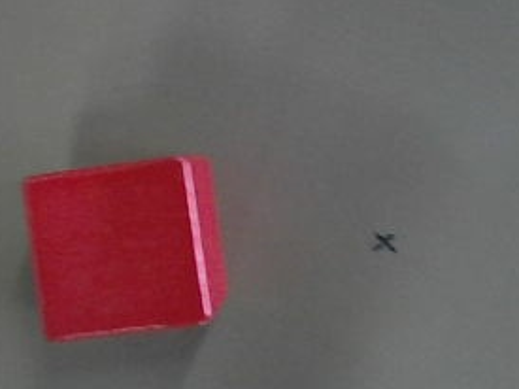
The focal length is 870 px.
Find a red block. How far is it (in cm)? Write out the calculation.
Pixel: (127, 236)
Edges: (115, 164), (137, 329)
Apparent size = √((137 - 115)² + (329 - 164)²) = 166 px
True size ≈ 4.8 cm
Distance from the camera = focal length · true size / apparent size = 870 · 4.8 / 166 = 25.2 cm
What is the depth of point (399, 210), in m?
0.296
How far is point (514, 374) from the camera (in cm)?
29.4
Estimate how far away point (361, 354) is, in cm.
29.7
